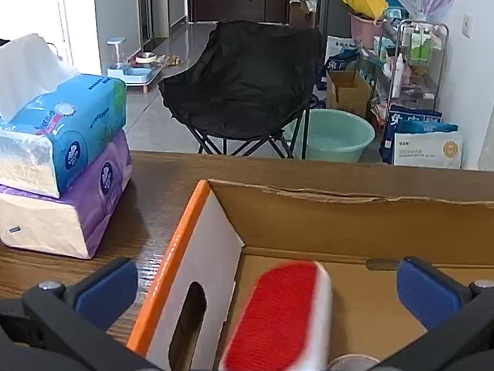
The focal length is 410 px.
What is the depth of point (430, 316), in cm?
11.0
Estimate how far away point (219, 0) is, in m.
4.396
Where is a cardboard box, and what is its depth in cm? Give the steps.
Pixel: (347, 87)
Edges: (328, 87), (369, 97)
Span in pixels = √((369 − 328)² + (97 − 87)²) = 42 px
Physical span ≈ 22.8 cm
Depth = focal length × physical span / span in pixels = 410 × 22.8 / 42 = 222.6 cm
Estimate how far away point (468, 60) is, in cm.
155.3
